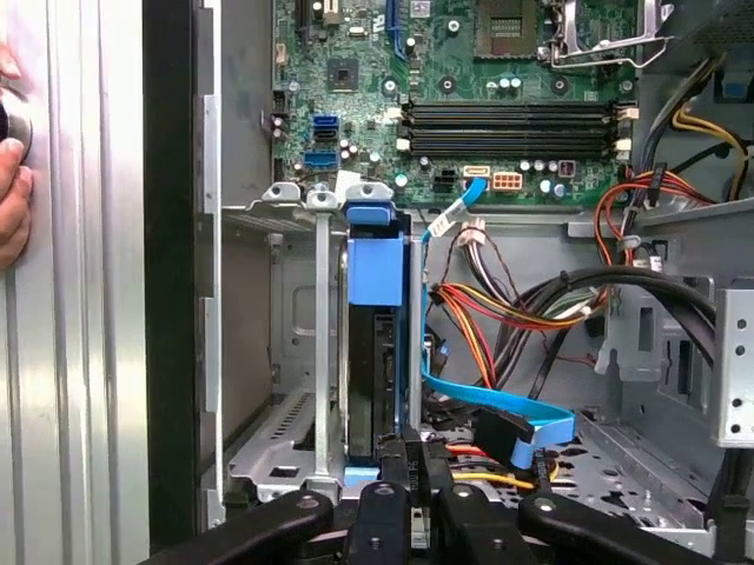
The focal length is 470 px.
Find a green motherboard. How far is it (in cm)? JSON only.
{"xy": [355, 64], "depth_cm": 31.4}
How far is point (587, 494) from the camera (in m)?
0.219
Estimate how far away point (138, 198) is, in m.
0.346
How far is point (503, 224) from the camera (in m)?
0.326
